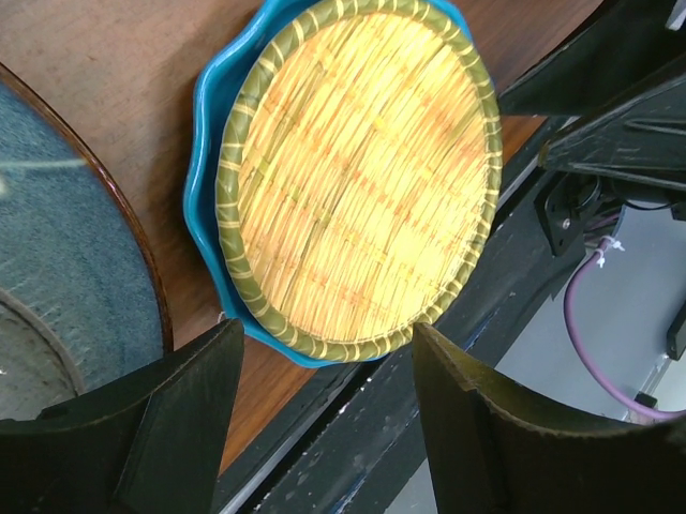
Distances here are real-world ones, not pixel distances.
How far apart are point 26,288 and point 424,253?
192mm

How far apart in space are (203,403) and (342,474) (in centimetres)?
21.3

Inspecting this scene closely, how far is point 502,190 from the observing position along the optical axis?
1.047 ft

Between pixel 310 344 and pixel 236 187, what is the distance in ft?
0.27

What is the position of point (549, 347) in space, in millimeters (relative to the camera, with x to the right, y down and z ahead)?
(203, 89, 423)

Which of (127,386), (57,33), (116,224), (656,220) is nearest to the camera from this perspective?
(127,386)

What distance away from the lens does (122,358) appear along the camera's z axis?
0.13 m

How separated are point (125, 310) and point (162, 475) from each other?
0.06m

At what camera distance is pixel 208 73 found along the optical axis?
152mm

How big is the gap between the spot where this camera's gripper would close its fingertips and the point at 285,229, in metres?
0.06

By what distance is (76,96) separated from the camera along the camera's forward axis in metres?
0.15

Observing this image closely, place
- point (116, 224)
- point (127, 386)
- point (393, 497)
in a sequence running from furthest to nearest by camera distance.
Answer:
point (393, 497)
point (116, 224)
point (127, 386)

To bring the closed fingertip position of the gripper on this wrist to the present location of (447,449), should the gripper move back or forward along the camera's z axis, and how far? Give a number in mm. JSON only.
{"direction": "back", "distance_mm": 48}

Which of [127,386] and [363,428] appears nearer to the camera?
[127,386]

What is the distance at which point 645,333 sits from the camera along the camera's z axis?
0.60 meters

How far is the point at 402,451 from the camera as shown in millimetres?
317

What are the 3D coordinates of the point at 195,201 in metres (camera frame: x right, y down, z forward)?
(-0.061, -0.023, 0.164)

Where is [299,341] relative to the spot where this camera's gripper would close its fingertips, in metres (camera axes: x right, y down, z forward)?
(-0.016, 0.014, 0.048)

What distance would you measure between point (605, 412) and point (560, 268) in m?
0.32

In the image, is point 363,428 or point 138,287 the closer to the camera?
point 138,287

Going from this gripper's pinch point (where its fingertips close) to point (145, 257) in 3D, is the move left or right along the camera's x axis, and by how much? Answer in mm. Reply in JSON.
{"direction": "left", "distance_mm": 53}

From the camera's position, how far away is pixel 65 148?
0.10m

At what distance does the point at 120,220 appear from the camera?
0.12m

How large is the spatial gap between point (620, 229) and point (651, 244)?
0.11 metres

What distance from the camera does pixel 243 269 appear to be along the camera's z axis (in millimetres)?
170

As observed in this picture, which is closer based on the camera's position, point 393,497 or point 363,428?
point 363,428

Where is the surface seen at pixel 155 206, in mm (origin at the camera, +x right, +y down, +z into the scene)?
(-82, -23, 176)
